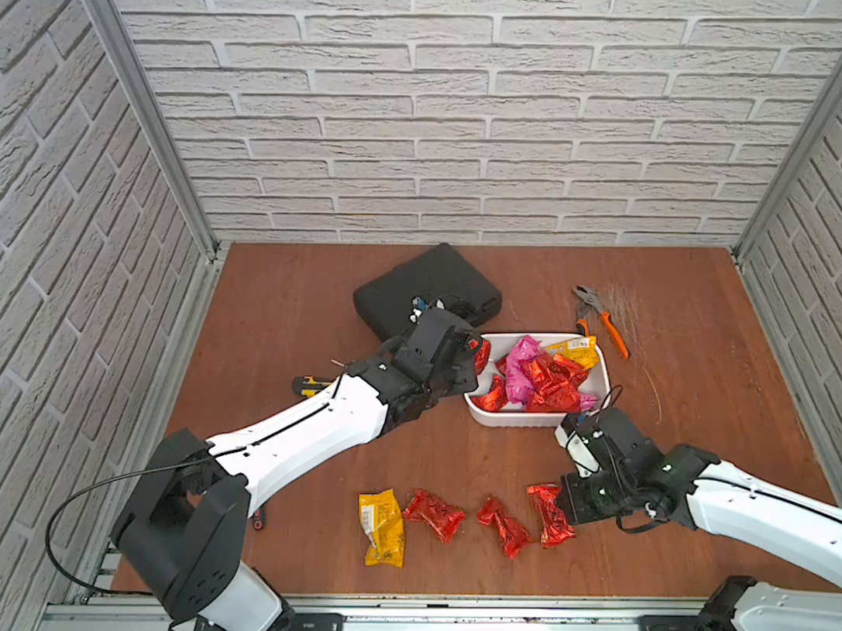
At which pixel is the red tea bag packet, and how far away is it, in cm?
(444, 520), 82.7 cm
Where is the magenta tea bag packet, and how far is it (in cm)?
(524, 348), 98.2 cm
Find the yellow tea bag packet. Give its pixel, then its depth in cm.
(382, 516), 81.2 cm
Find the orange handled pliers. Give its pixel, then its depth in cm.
(588, 299), 113.6 cm
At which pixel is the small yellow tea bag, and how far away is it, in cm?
(582, 349), 96.9 cm
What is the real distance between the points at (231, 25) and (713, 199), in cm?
97.0
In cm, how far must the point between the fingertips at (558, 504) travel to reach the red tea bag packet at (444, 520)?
17.4
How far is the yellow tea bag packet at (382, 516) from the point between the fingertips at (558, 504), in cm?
26.4
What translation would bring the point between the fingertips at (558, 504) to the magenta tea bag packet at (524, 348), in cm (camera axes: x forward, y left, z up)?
13.3, 3.2, 22.6
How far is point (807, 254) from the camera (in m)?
1.058
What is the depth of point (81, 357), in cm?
83.8
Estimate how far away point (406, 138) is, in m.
1.072
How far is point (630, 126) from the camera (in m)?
1.046
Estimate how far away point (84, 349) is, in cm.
85.0
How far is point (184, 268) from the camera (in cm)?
118.2
